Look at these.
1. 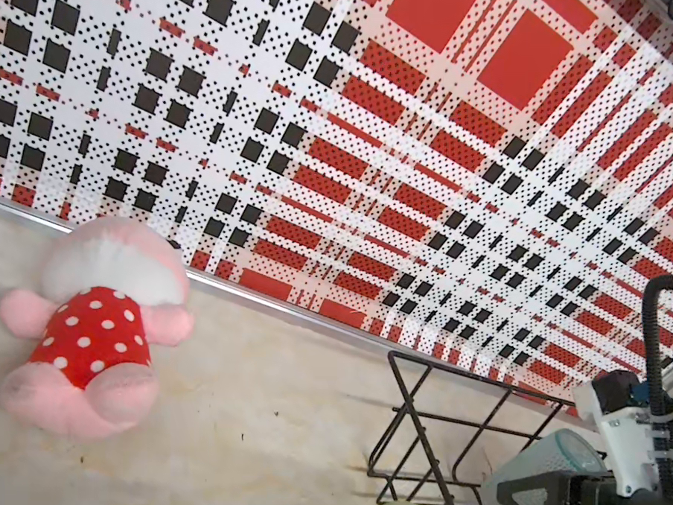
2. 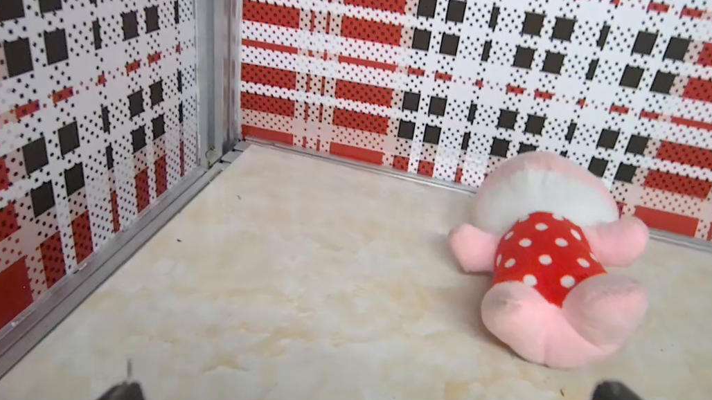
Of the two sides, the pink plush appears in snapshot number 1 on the left.
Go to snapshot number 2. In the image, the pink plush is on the right.
